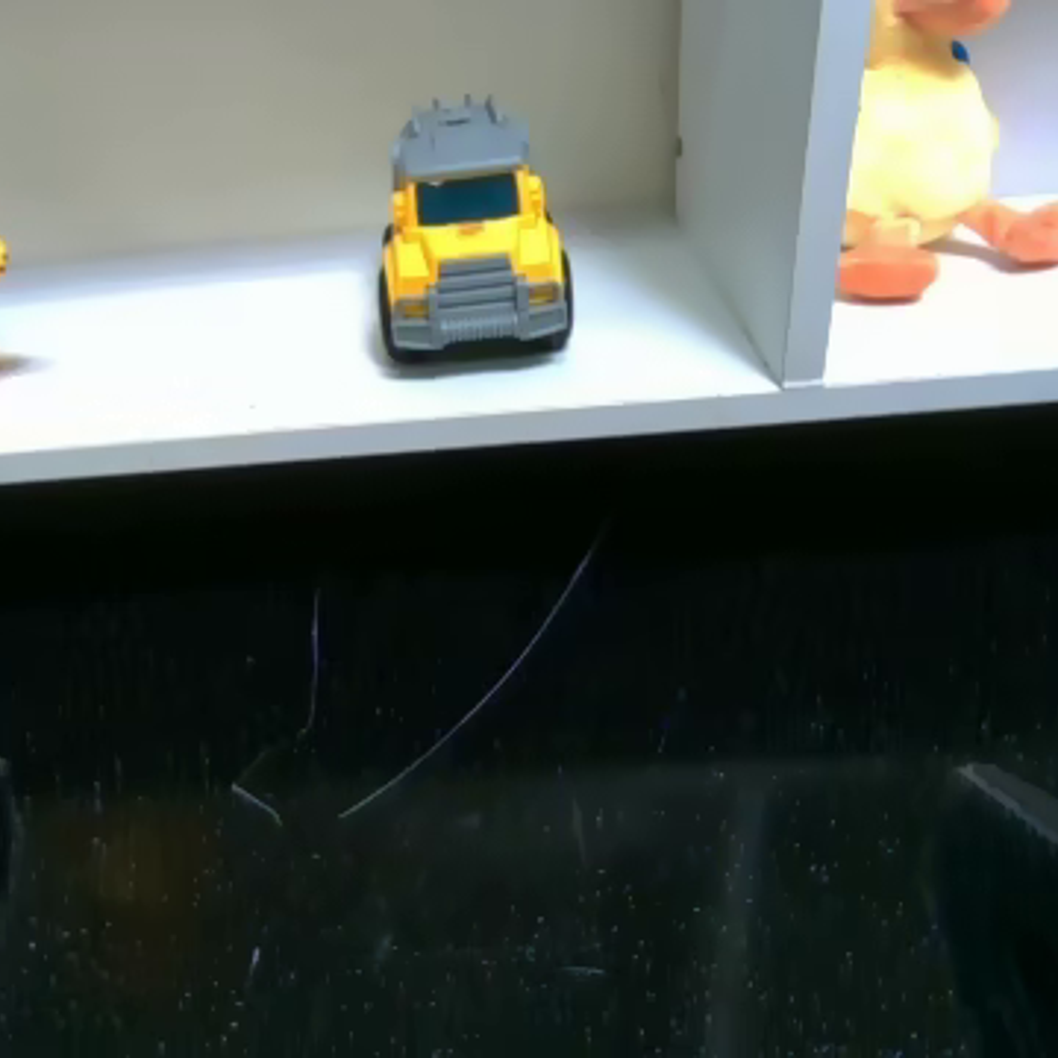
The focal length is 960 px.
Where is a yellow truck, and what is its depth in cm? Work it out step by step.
Pixel: (477, 268)
Opposite edges: (385, 237), (551, 222)
Size in the image = √((551 - 385)² + (237 - 222)²) = 167 px
Real size ≈ 5.4 cm
Distance = focal length × real size / size in the image = 960 × 5.4 / 167 = 31.0 cm
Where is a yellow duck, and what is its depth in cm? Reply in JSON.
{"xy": [927, 121], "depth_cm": 33.2}
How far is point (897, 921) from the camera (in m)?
0.246
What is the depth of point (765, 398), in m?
0.293
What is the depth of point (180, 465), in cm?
31.2
